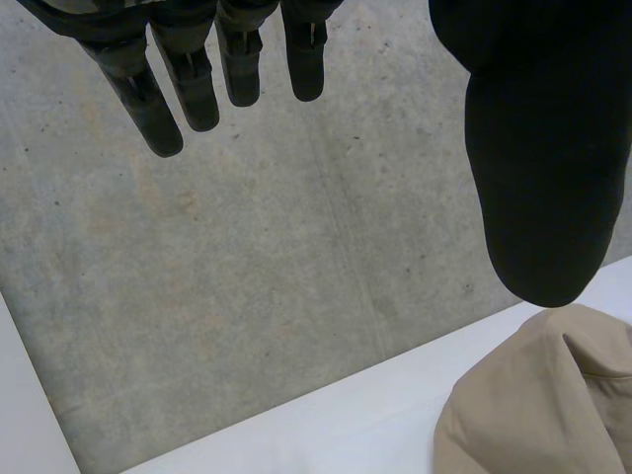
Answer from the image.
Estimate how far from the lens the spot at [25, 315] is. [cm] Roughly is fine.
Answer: About 63cm.
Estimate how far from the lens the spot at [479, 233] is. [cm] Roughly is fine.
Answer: About 79cm.
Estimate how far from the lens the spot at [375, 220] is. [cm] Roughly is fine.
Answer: About 74cm.
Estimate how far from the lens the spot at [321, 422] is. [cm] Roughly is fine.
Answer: About 66cm.
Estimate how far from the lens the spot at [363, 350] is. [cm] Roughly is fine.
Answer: About 75cm.
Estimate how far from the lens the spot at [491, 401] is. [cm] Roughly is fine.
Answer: About 53cm.
